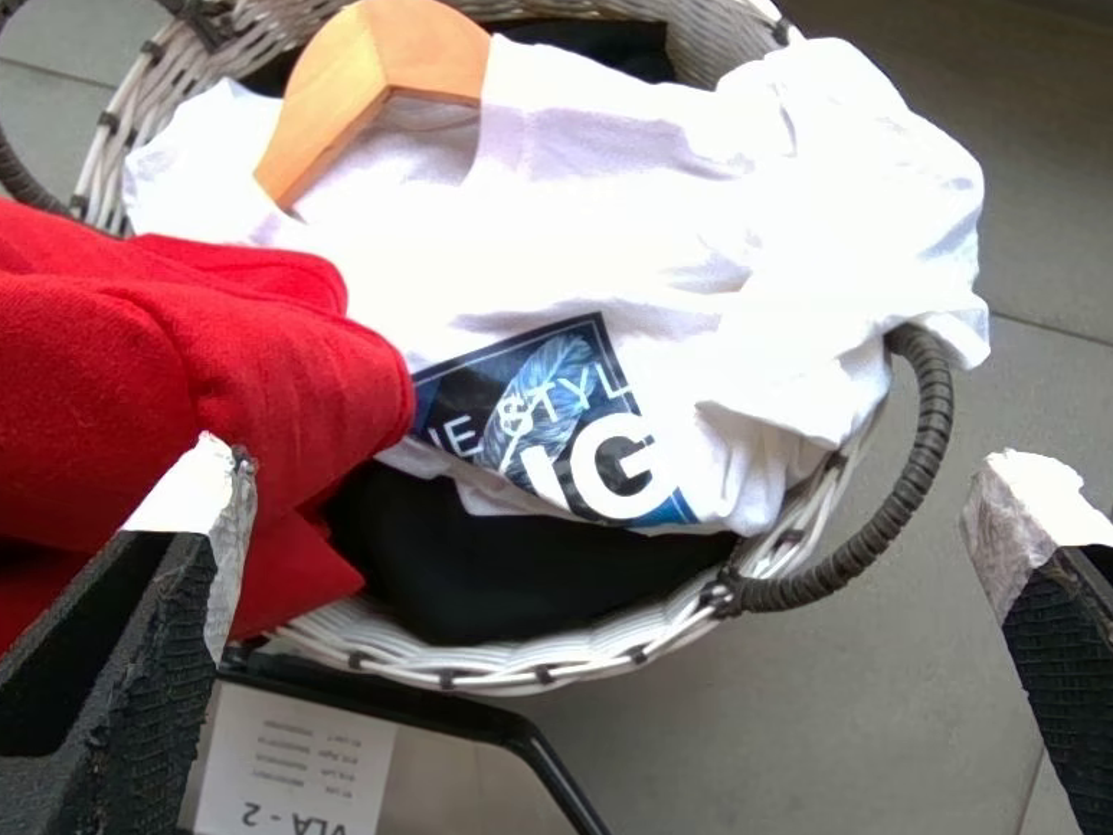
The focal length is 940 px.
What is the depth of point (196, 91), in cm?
45.9
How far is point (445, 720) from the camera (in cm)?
52.7
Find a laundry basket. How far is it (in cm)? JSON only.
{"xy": [210, 38], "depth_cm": 44.7}
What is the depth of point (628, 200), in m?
0.41
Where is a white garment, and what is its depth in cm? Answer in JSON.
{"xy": [690, 232], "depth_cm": 40.2}
